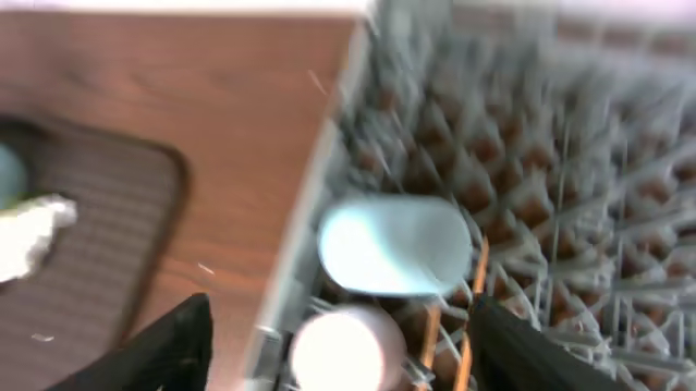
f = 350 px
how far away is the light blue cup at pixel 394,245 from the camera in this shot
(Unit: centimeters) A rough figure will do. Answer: 22 cm
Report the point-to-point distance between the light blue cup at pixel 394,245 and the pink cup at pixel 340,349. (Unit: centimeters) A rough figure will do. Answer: 8 cm
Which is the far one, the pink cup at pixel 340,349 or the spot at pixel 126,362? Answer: The pink cup at pixel 340,349
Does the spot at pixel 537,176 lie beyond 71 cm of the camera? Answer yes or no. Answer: No
